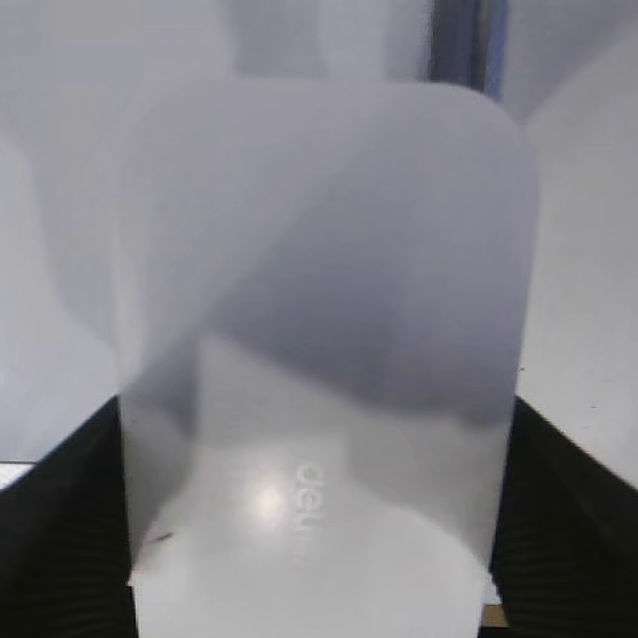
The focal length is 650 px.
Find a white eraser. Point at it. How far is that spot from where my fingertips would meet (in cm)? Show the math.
Where the fingertips would meet: at (309, 431), depth ≈ 12.1 cm
White eraser: at (319, 334), depth ≈ 10.0 cm
Ahead = object depth − fingertip depth = 10.0 − 12.1 = -2.1 cm
Right of the fingertips ≈ 0.2 cm
Down from the fingertips ≈ -1.9 cm
Straight-line distance = √(ahead² + right² + down²) = √((-2.1)² + 0.2² + (-1.9)²) = 2.8 cm
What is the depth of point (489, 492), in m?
0.106
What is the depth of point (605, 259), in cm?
19.0
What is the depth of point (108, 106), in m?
0.175
